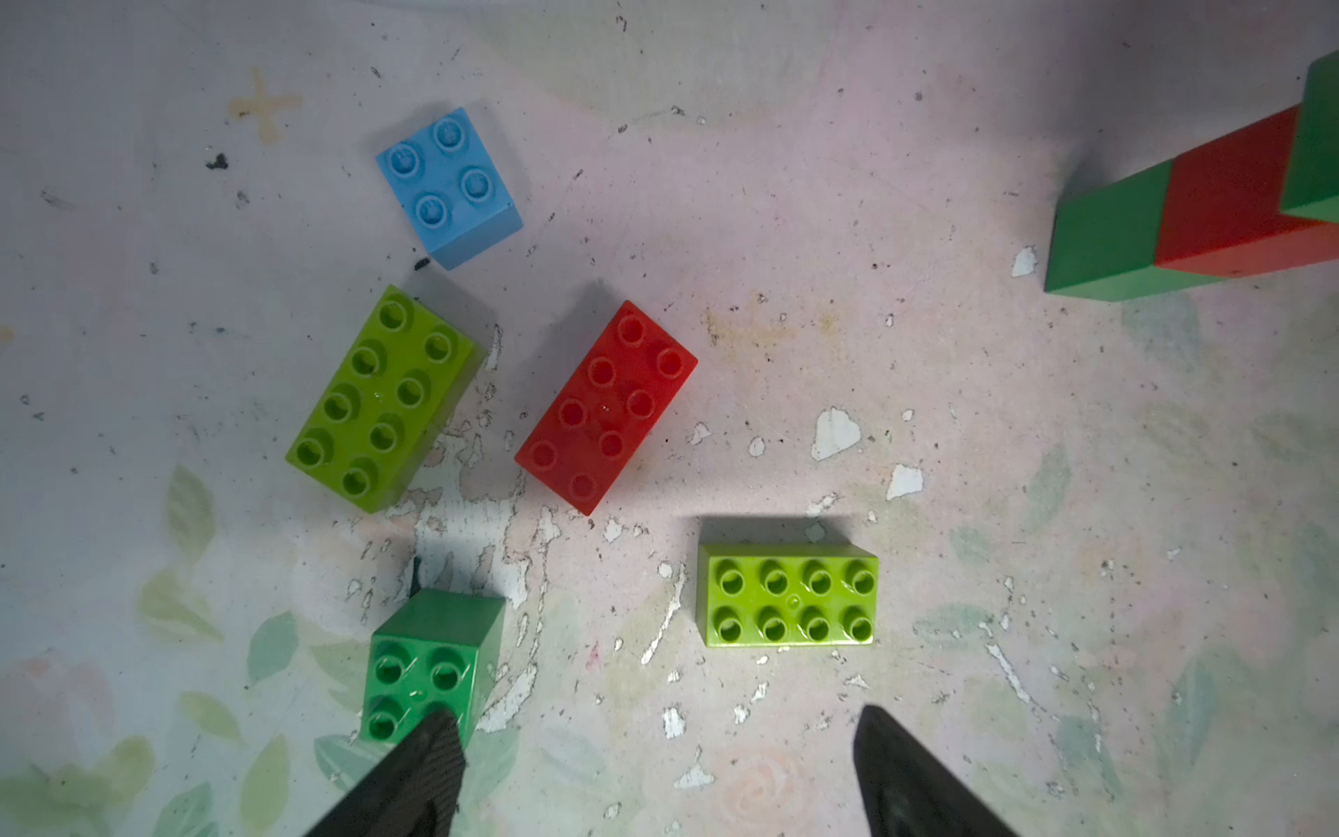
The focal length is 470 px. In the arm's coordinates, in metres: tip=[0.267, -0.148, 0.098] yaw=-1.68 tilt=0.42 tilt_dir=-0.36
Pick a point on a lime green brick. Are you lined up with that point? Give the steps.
Lime green brick: pixel (388, 402)
Where the gripper would land: (630, 572)
Error right in the image ≈ -0.079 m
Error up in the image ≈ 0.060 m
Image right, in the arm's axes = (cos(yaw), sin(yaw)) = (cos(-1.68), sin(-1.68)) = (-0.109, -0.994)
Image up, in the arm's axes = (-sin(yaw), cos(yaw)) = (0.994, -0.109)
Move = error right * image right + error up * image up = -0.079 * (-0.109, -0.994) + 0.060 * (0.994, -0.109) = (0.068, 0.072) m
Target = tip + move = (0.267, -0.148) + (0.068, 0.072) = (0.335, -0.076) m
Length of the move = sqrt(0.068^2 + 0.072^2) = 0.099 m
Lined up (within 0.02 m)? 0.099 >= 0.02, so no
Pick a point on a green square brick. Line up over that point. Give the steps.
Green square brick: pixel (434, 646)
Where the gripper would land: (630, 572)
Error right in the image ≈ -0.060 m
Error up in the image ≈ -0.009 m
Image right, in the arm's axes = (cos(yaw), sin(yaw)) = (cos(-1.68), sin(-1.68)) = (-0.109, -0.994)
Image up, in the arm's axes = (-sin(yaw), cos(yaw)) = (0.994, -0.109)
Move = error right * image right + error up * image up = -0.060 * (-0.109, -0.994) + (-0.009) * (0.994, -0.109) = (-0.002, 0.061) m
Target = tip + move = (0.267, -0.148) + (-0.002, 0.061) = (0.265, -0.087) m
Length of the move = sqrt((-0.002)^2 + 0.061^2) = 0.061 m
Already lined up (within 0.02 m)? 0.061 >= 0.02, so no
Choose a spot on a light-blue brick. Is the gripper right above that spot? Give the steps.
Light-blue brick: pixel (443, 178)
Where the gripper would land: (630, 572)
Error right in the image ≈ -0.060 m
Error up in the image ≈ 0.126 m
Image right, in the arm's axes = (cos(yaw), sin(yaw)) = (cos(-1.68), sin(-1.68)) = (-0.109, -0.994)
Image up, in the arm's axes = (-sin(yaw), cos(yaw)) = (0.994, -0.109)
Move = error right * image right + error up * image up = -0.060 * (-0.109, -0.994) + 0.126 * (0.994, -0.109) = (0.132, 0.046) m
Target = tip + move = (0.267, -0.148) + (0.132, 0.046) = (0.399, -0.102) m
Length of the move = sqrt(0.132^2 + 0.046^2) = 0.140 m
Lined up (within 0.02 m)? 0.140 >= 0.02, so no
